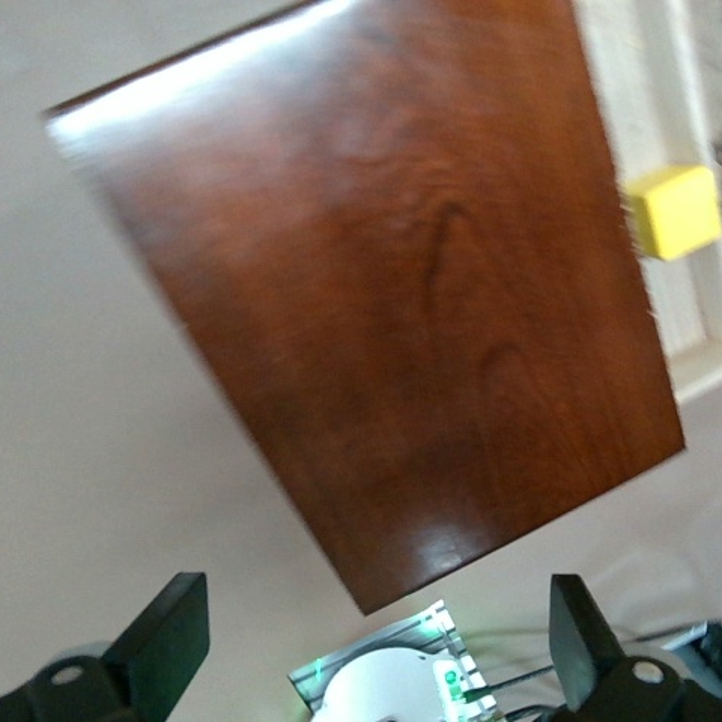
<question>Are the gripper fingertips closer than 9 in to the yellow block? True or false?</question>
<answer>false</answer>
